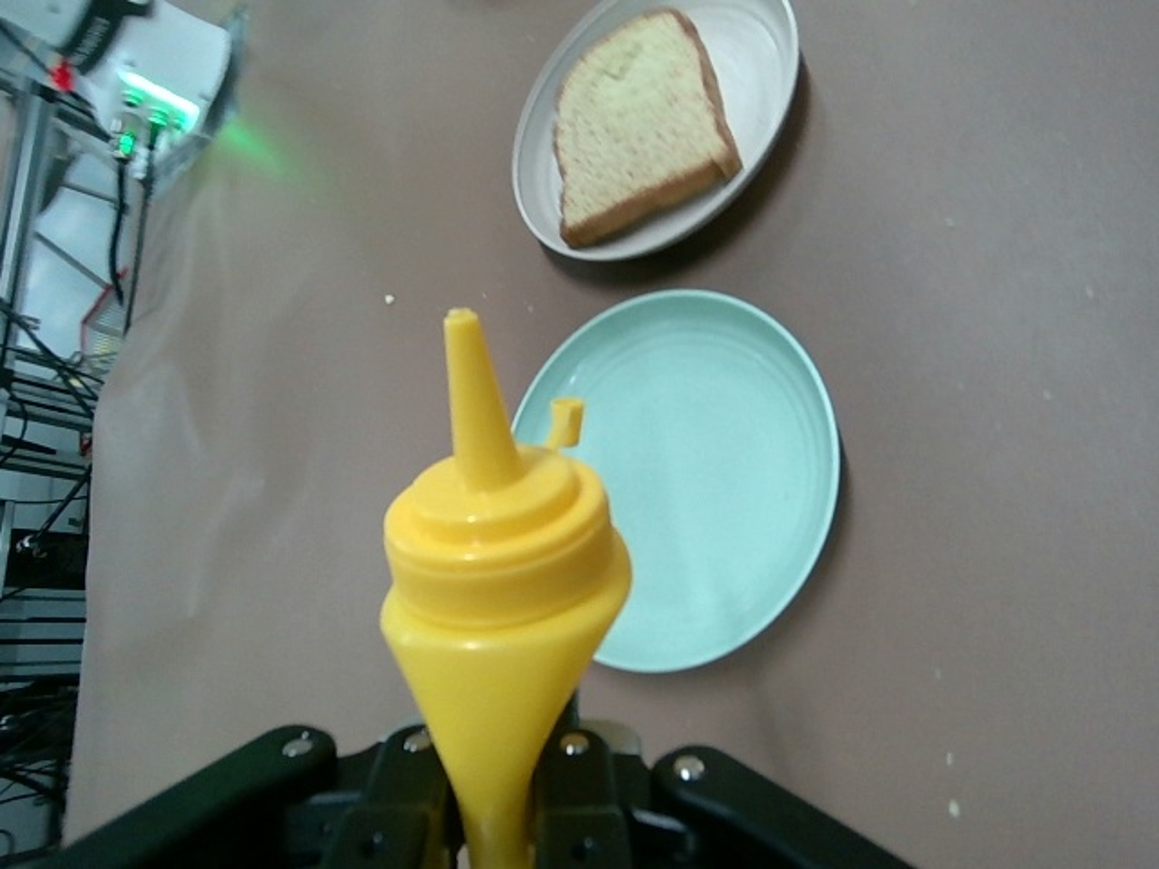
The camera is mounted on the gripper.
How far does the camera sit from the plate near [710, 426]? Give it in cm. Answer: The plate near [710, 426] sits 37 cm from the camera.
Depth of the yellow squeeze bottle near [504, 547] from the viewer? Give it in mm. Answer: The distance from the camera to the yellow squeeze bottle near [504, 547] is 108 mm.
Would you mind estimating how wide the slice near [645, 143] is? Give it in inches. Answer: Measured across, the slice near [645, 143] comes to 4 in.
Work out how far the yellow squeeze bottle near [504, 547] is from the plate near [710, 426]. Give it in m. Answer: Straight-line distance, the yellow squeeze bottle near [504, 547] to the plate near [710, 426]: 0.28 m.
